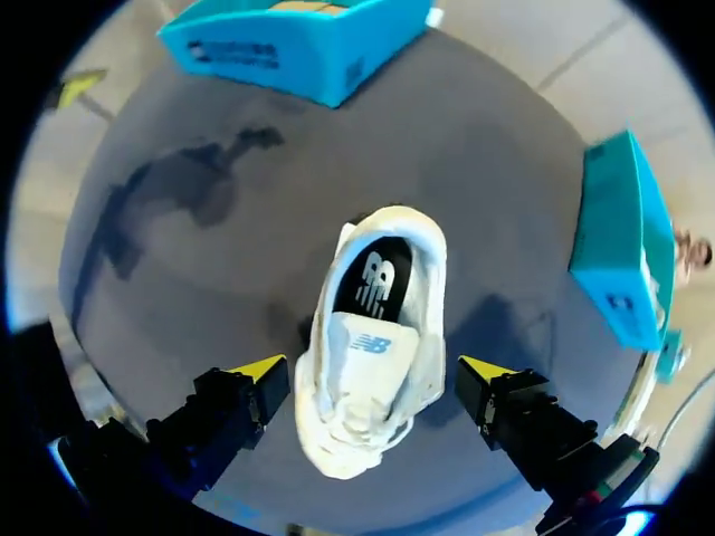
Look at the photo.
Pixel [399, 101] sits 25 cm from the camera.
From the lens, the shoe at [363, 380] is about 16 cm away.
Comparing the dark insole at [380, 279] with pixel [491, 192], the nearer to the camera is the dark insole at [380, 279].
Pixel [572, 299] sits 28 cm from the camera.
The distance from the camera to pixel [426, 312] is 16 cm.
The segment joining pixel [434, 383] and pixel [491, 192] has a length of 24 cm.
